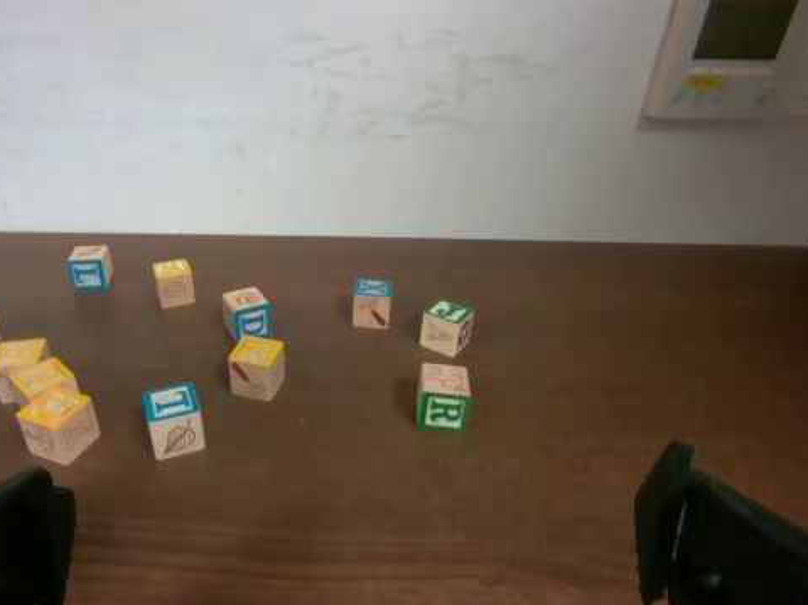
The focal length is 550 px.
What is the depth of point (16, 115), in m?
0.561
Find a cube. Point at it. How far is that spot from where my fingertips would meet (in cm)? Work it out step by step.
Where the fingertips would meet: at (324, 502), depth ≈ 9.5 cm
Cube: at (171, 403), depth ≈ 32.4 cm
Forward = object depth - fingertip depth = 32.4 - 9.5 = 22.9 cm
Right of the fingertips ≈ -9.1 cm
Down from the fingertips ≈ 2.6 cm
Total distance = √(forward² + right² + down²) = √(22.9² + (-9.1)² + 2.6²) = 24.8 cm
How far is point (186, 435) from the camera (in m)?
0.326
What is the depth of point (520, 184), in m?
0.602
